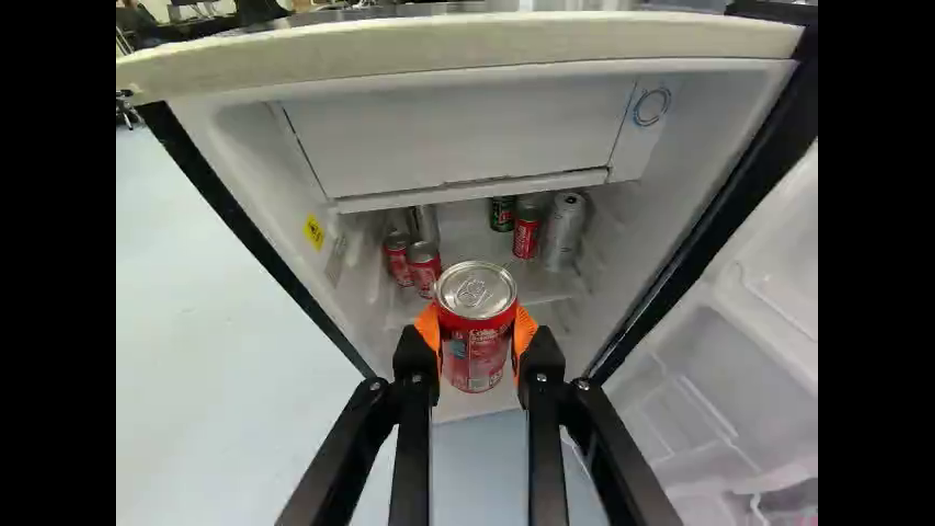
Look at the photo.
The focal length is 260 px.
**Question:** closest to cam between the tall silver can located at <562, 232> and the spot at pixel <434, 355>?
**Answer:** the spot at pixel <434, 355>

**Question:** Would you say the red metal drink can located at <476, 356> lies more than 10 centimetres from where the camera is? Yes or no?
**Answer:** yes

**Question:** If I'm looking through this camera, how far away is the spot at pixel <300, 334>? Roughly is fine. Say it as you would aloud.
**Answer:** ninety-one centimetres

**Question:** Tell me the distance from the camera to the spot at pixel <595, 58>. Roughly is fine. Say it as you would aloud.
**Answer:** sixteen centimetres

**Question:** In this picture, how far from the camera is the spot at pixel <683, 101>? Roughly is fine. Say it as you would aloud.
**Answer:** twenty-six centimetres

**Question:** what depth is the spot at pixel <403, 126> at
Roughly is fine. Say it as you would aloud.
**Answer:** twenty-four centimetres

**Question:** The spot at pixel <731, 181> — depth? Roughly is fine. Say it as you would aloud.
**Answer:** twenty-four centimetres

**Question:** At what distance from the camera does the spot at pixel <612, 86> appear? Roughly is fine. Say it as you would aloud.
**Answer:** twenty-five centimetres

